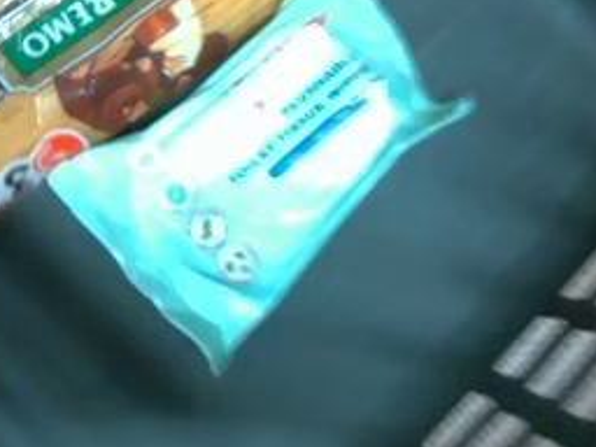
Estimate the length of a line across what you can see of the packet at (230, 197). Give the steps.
Real size ≈ 12.9 cm
Edge pixels: (128, 278), (410, 56)
Apparent size = sqrt((410 - 128)^2 + (278 - 56)^2) = 359 px
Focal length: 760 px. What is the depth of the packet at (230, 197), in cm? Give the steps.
Distance from the camera = focal length * real size / apparent size = 760 * 12.9 / 359 = 27.3 cm
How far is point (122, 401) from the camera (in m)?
0.261
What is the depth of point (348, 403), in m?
0.268
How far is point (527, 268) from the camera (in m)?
0.280
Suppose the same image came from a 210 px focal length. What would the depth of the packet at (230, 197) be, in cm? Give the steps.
Distance from the camera = focal length * real size / apparent size = 210 * 12.9 / 359 = 7.5 cm
